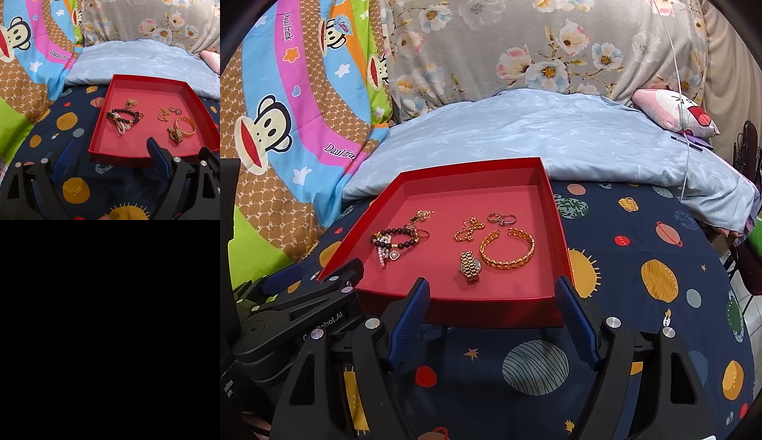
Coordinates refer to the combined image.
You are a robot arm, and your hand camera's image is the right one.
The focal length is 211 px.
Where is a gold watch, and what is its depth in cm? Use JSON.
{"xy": [469, 267], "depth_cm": 19.7}
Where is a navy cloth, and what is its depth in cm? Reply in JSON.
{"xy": [643, 271], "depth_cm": 17.8}
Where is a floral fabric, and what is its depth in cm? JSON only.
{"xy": [525, 50], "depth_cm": 71.6}
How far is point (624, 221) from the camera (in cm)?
24.3
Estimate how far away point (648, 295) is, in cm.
15.6
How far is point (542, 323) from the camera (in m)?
0.147
